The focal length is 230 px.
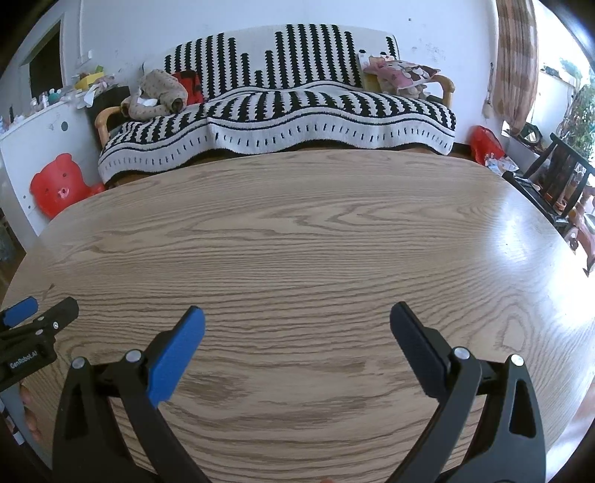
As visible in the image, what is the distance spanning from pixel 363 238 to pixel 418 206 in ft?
0.345

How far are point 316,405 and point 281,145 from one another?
0.821m

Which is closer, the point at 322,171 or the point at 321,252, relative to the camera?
the point at 321,252

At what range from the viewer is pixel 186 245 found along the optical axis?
23.1 cm

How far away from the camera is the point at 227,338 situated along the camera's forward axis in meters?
0.156

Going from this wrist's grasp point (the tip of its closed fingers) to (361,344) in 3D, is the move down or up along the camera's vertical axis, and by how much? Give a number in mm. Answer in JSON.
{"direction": "down", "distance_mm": 37}

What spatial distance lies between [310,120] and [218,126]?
33.8 cm

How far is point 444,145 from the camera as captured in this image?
0.817 m

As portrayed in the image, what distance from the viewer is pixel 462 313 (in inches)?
6.10

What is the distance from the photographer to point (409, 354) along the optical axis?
82 mm

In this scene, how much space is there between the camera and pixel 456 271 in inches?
7.42

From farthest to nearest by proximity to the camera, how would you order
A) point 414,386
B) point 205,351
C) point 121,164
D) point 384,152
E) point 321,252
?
point 121,164 > point 384,152 > point 321,252 > point 205,351 > point 414,386

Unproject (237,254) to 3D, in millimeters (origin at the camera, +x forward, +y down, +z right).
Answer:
(219, 11, -61)

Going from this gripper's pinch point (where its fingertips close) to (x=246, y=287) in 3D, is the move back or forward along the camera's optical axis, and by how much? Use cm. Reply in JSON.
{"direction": "forward", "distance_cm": 6.1}

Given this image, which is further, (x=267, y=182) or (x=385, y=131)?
(x=385, y=131)

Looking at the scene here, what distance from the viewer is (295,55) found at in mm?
970

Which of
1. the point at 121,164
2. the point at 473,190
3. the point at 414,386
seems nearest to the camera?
the point at 414,386

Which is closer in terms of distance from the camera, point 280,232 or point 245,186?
point 280,232

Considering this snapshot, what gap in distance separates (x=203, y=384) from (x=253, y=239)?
0.488ft

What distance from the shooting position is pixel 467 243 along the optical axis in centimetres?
21.5

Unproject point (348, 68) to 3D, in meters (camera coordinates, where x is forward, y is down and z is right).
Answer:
(1.013, -1.016, 0.286)

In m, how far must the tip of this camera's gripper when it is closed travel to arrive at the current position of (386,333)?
0.075

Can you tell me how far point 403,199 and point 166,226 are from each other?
0.313m

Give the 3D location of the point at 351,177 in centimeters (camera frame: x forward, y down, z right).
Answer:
(32.1, -9.8, 7.8)

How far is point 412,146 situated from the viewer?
2.660 feet

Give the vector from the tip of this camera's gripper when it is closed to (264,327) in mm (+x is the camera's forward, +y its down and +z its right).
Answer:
(34, 27, -27)

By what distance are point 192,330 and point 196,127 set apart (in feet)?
2.769
